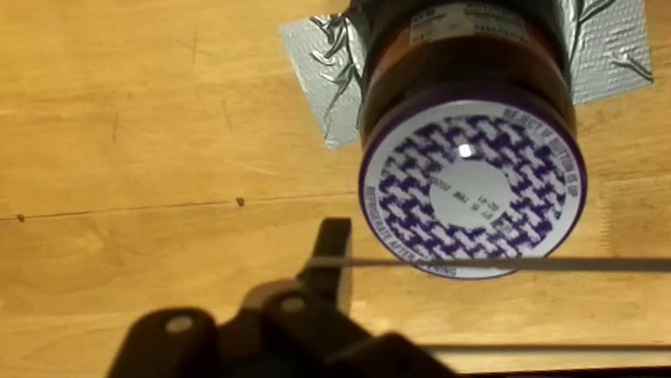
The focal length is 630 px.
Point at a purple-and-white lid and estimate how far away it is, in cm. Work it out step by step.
Position in the image: (471, 185)
Edges: (359, 186), (585, 181)
Span in the image = sqrt((585 - 359)**2 + (186 - 181)**2) = 226 px
Actual span ~ 6.4 cm
Depth = focal length * actual span / span in the image = 630 * 6.4 / 226 = 17.8 cm
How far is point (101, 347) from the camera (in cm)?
42.5
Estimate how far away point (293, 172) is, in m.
0.344
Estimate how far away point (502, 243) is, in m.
0.193
